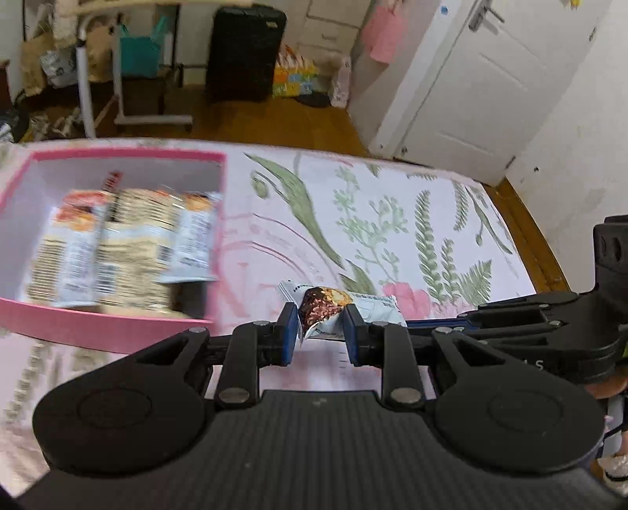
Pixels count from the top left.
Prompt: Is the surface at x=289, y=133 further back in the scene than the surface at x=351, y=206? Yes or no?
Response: yes

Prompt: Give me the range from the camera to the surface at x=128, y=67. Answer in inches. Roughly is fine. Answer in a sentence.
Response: That's 39 inches.

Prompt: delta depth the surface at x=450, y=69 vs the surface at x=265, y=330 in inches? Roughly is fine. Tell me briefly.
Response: 38 inches behind.

